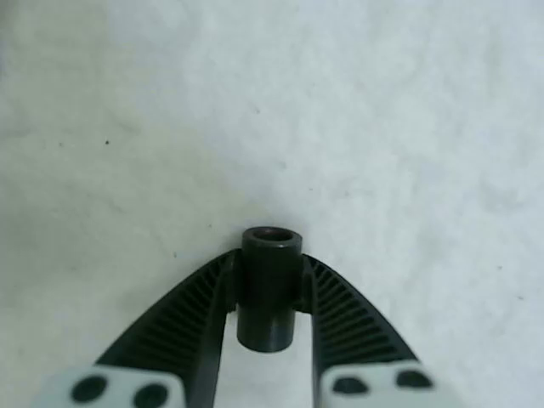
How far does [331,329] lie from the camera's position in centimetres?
9.0

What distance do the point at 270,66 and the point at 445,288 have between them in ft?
0.296

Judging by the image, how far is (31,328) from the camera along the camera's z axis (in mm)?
126

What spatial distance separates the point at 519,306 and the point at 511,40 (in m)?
0.085

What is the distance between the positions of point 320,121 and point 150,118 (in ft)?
0.160

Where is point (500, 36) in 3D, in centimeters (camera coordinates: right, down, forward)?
(6.1, -4.7, 10.8)

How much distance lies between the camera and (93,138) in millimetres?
111

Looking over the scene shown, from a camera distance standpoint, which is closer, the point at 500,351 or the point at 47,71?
the point at 47,71

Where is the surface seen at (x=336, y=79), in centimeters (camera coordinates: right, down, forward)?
(1.6, -3.5, 10.9)

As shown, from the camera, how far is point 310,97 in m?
0.110

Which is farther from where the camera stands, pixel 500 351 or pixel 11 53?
pixel 500 351

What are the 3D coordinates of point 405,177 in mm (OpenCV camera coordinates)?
(38, -8, 117)

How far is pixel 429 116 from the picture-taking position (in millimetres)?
113

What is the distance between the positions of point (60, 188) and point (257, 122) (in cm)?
6.2

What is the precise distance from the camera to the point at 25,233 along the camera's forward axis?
0.386 feet

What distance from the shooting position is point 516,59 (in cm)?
10.9

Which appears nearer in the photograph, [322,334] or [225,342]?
[322,334]

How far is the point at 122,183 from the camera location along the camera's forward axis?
114 millimetres

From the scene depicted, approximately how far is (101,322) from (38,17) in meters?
0.092

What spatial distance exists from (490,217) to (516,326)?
0.042 metres

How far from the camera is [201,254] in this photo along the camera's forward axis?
4.78 inches
